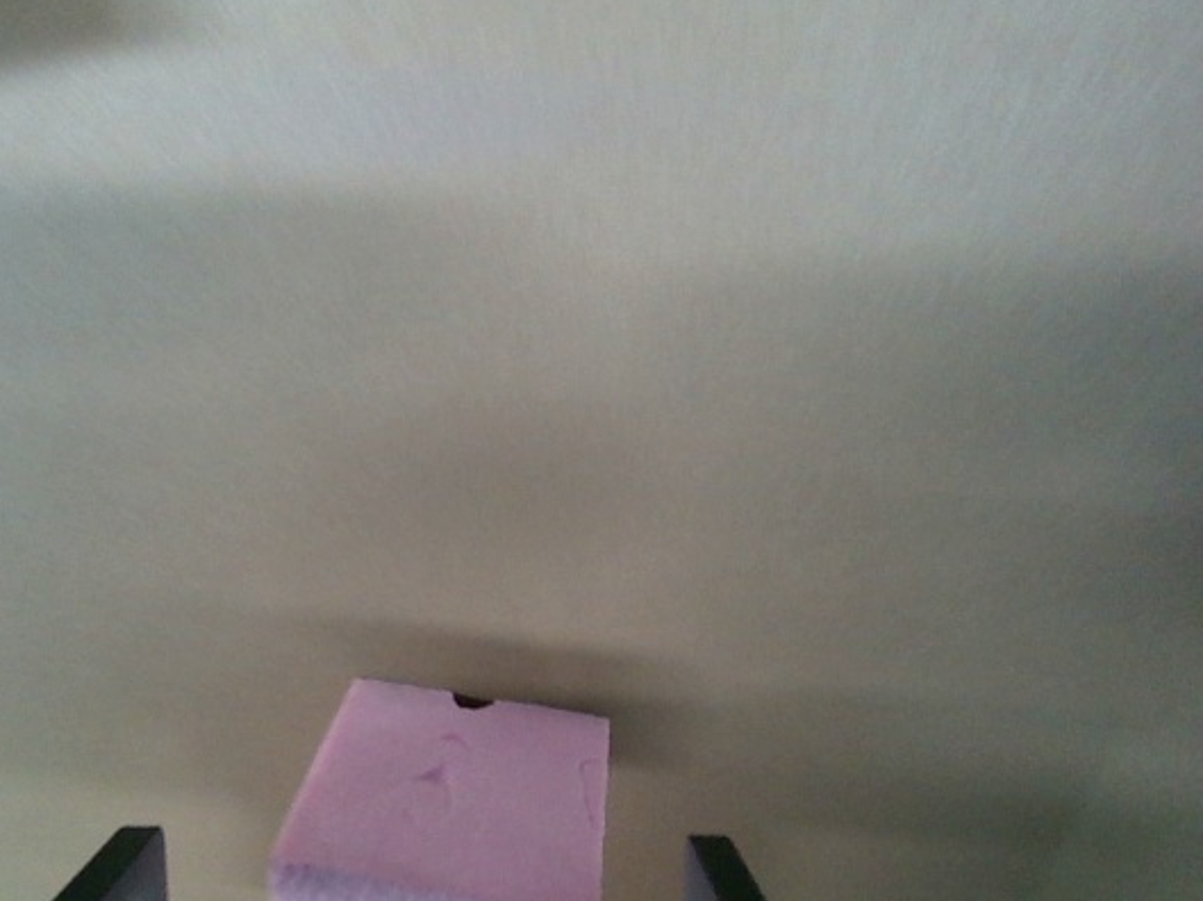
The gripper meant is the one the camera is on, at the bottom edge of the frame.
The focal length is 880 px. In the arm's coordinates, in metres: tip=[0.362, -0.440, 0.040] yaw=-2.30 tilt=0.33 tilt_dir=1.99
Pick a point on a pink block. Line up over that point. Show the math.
Pink block: pixel (442, 879)
Where the gripper would land: (427, 879)
Gap right in the picture: about 0.004 m
Gap up in the picture: about 0.008 m
Picture right, in the arm's axes = (cos(yaw), sin(yaw)) = (cos(-2.30), sin(-2.30)) = (-0.666, -0.746)
Picture up, in the arm's axes = (-sin(yaw), cos(yaw)) = (0.746, -0.666)
Move = gap right * picture right + gap up * picture up = 0.004 * (-0.666, -0.746) + 0.008 * (0.746, -0.666) = (0.003, -0.008) m
New position = tip + move = (0.362, -0.440) + (0.003, -0.008) = (0.365, -0.448) m
Distance to move = sqrt(0.003^2 + (-0.008)^2) = 0.009 m
Lined up before the move (within 0.02 m)? 0.009 < 0.02, so yes
